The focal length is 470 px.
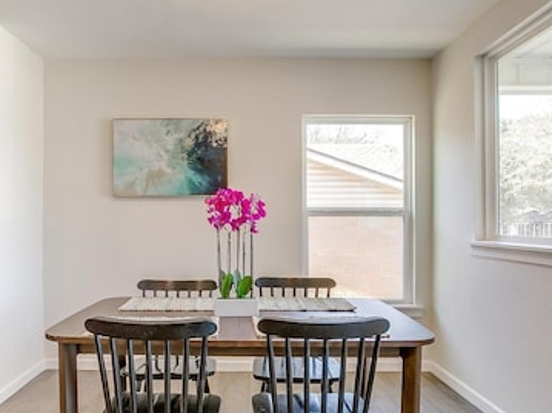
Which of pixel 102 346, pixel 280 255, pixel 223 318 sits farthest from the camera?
pixel 280 255

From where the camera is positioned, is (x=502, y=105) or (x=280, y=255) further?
(x=280, y=255)

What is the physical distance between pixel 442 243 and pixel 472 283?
516 millimetres

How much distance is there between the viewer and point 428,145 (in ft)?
12.4

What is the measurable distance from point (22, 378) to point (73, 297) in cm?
68

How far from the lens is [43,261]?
11.4 feet

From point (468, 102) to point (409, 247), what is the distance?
1.18 meters

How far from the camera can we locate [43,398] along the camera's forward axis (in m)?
2.87

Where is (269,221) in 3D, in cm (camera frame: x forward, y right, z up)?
(366, -6, -13)

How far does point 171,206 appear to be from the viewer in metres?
3.58

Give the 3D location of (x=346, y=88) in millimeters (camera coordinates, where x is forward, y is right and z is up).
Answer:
(3753, 536, 918)

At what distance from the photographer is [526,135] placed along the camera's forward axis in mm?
2798

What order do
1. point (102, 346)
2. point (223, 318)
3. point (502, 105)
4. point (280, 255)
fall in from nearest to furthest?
point (102, 346) < point (223, 318) < point (502, 105) < point (280, 255)

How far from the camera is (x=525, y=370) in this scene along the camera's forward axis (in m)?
2.54

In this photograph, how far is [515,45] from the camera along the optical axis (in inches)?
112

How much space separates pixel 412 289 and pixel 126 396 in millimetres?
2589

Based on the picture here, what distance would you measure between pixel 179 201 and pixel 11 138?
1253 millimetres

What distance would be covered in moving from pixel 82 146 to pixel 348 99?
2.12 m

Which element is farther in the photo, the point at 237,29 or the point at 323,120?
the point at 323,120

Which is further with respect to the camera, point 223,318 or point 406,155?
point 406,155

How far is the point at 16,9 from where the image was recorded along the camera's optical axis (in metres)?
2.69

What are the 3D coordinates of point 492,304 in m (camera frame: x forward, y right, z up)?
(2.86, 1.26, -0.59)

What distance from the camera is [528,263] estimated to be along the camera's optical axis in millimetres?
2527
